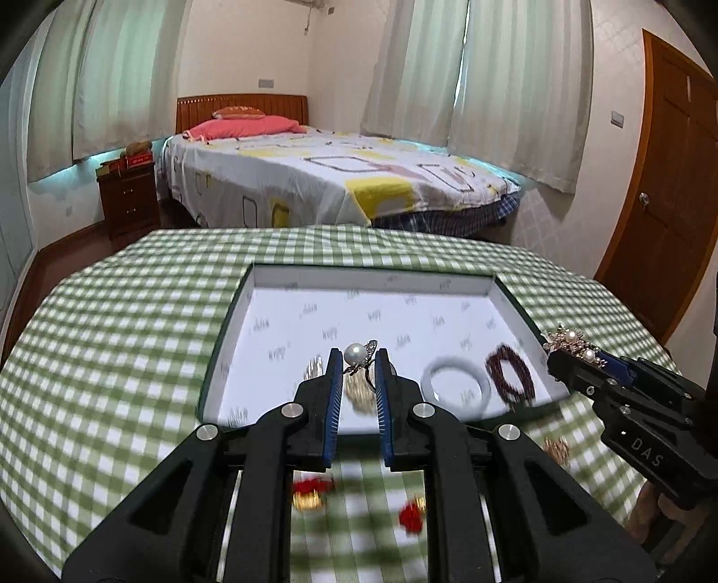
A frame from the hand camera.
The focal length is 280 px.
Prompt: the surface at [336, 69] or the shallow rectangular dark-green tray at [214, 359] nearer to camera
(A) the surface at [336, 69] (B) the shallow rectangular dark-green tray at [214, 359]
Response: (B)

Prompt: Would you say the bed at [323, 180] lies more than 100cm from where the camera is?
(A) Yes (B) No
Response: (B)

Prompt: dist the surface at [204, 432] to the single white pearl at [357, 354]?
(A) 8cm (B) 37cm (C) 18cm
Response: (A)

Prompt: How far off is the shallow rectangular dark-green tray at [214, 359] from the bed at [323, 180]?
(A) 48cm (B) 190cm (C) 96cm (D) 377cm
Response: (A)

